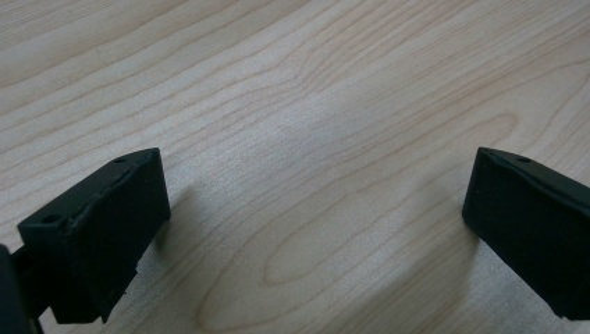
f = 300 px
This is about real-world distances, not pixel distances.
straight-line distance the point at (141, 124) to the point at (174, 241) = 0.045m.
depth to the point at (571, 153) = 0.104m.
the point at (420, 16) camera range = 0.128m.
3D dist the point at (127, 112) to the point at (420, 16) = 0.125m.
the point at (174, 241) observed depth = 0.093m.
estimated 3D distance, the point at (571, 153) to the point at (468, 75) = 0.044m.
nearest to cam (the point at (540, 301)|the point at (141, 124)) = The point at (540, 301).
